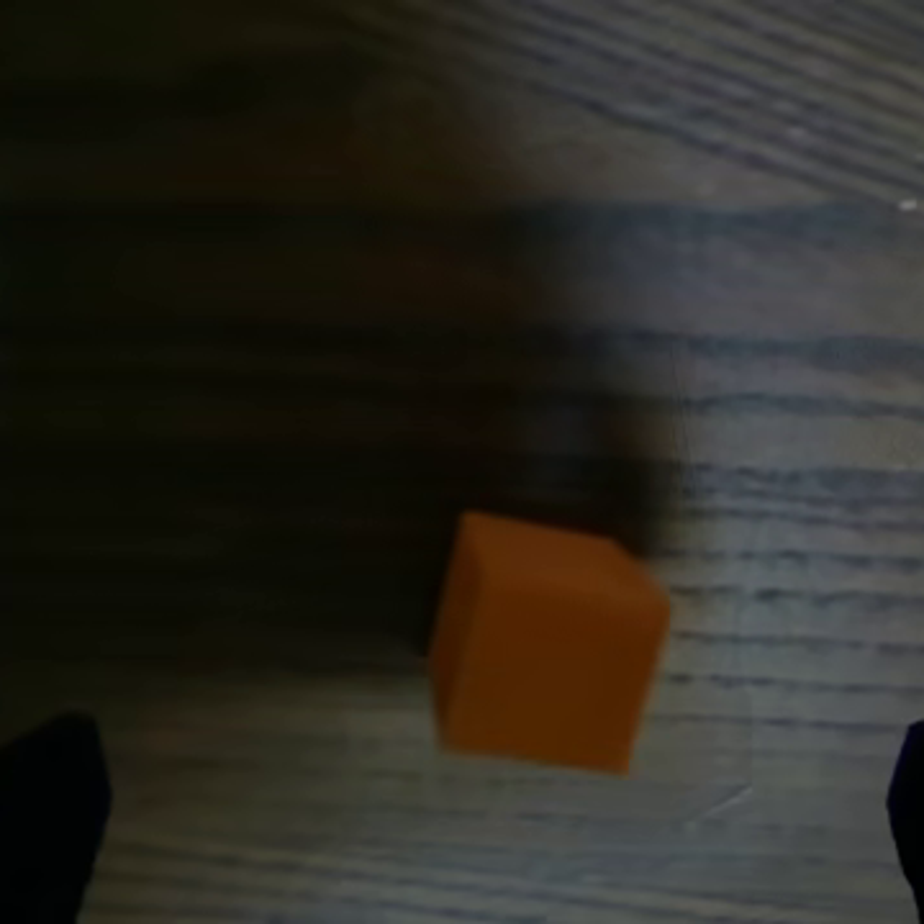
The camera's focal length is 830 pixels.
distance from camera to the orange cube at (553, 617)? ~0.104 m
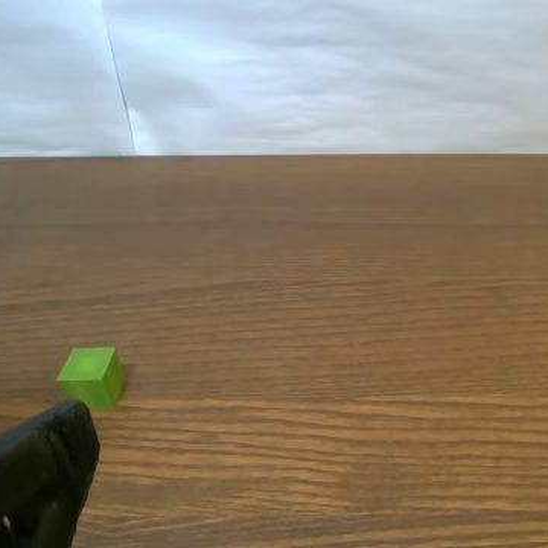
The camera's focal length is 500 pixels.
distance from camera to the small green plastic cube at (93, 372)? ~0.290 m
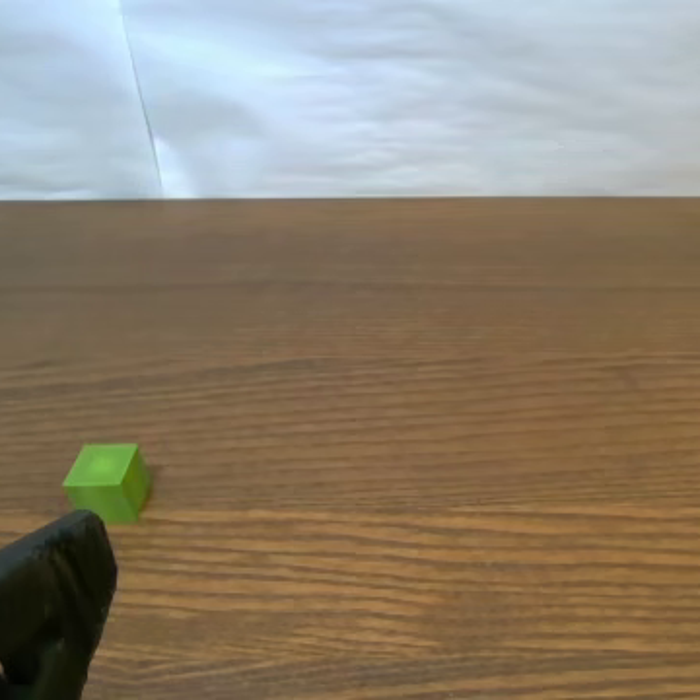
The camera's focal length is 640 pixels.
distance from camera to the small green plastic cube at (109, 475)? ~0.290 m
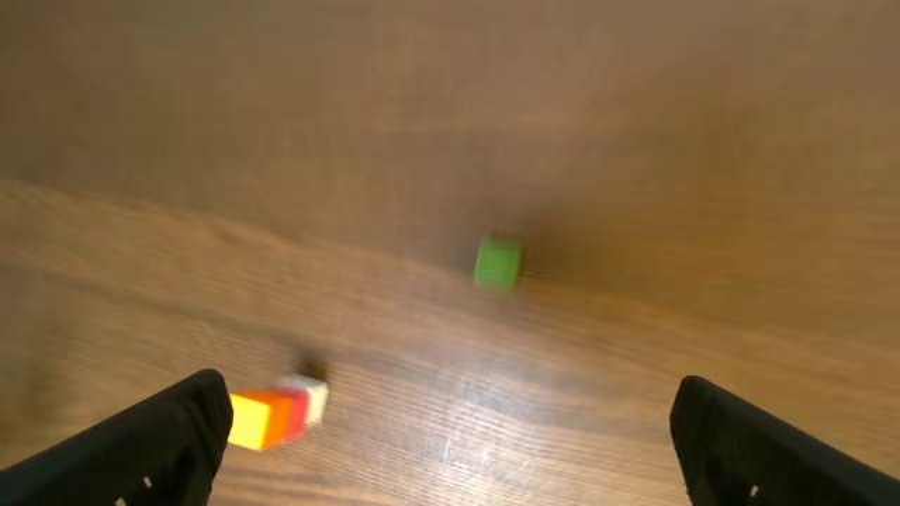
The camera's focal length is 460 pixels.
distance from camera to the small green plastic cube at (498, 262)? ~0.301 m
